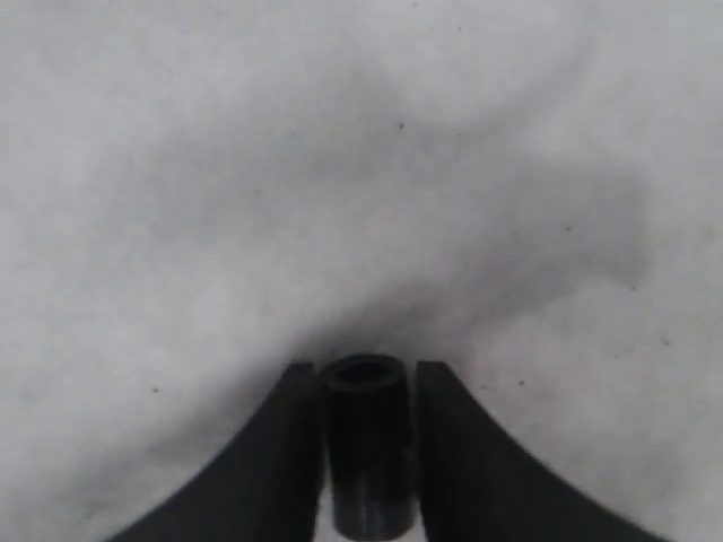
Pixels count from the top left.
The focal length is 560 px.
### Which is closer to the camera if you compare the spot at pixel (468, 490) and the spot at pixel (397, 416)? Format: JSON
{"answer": "spot at pixel (468, 490)"}

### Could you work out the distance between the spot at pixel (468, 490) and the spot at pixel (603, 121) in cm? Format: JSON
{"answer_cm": 9.0}

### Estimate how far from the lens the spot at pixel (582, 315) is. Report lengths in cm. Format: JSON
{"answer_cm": 13.5}

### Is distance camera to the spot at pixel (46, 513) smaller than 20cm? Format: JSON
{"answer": true}

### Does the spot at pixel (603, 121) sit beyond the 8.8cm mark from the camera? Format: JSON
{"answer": true}

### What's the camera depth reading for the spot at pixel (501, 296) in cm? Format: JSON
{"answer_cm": 13.0}

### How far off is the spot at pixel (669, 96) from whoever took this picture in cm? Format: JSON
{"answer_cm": 12.7}

